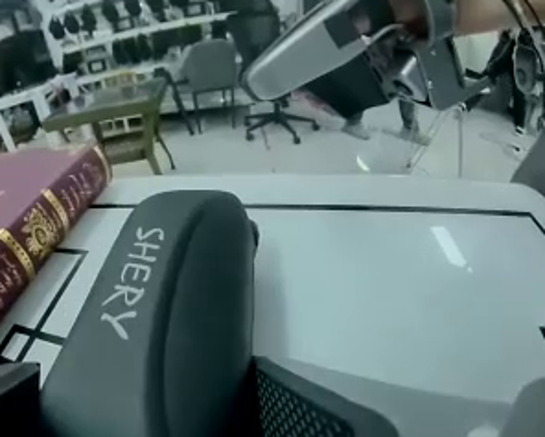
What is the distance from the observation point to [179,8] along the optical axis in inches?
76.43

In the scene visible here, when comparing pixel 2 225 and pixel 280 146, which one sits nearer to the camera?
pixel 2 225

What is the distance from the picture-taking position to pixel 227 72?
1.93 metres

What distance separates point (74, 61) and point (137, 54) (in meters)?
0.62

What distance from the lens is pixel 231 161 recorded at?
190.8 centimetres

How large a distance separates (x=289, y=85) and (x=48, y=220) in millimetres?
188

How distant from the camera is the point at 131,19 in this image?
1.86 m

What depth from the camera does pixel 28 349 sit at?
0.323ft

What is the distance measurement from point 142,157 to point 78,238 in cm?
134.0

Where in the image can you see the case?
[150, 377]

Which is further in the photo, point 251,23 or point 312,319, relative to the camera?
point 251,23

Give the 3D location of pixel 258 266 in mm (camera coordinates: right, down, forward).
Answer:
(-8, 29, 175)

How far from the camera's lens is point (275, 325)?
0.476 feet

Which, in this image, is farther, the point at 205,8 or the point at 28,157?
the point at 205,8

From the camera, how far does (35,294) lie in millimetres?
123

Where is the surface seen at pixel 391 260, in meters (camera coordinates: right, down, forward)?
(0.077, 0.026, 0.191)

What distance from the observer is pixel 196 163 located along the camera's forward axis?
1856 mm

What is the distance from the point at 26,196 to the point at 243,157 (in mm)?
1872
